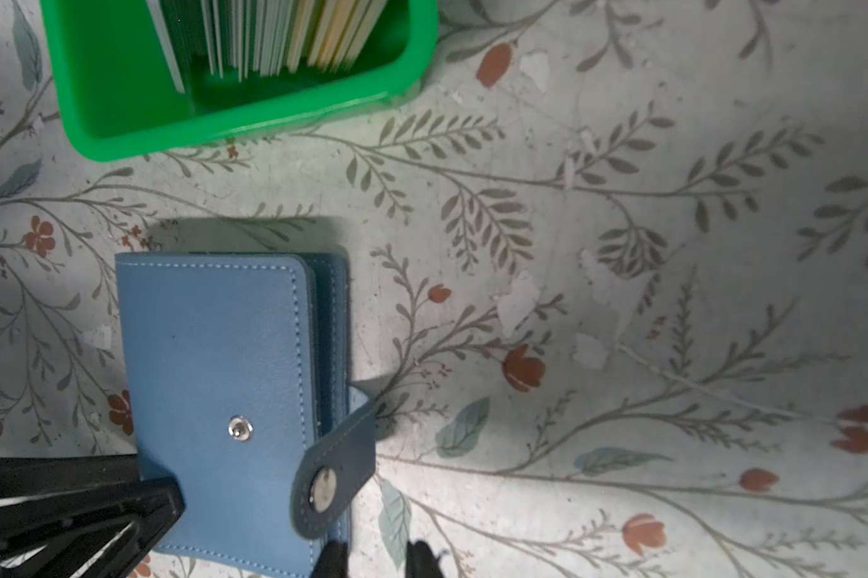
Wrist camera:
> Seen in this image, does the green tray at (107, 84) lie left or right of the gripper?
Left
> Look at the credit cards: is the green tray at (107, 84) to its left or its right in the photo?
Left
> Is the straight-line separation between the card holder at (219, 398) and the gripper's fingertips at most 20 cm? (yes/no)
Yes
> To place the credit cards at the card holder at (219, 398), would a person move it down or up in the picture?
Down
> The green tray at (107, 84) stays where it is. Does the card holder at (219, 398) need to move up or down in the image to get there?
Up
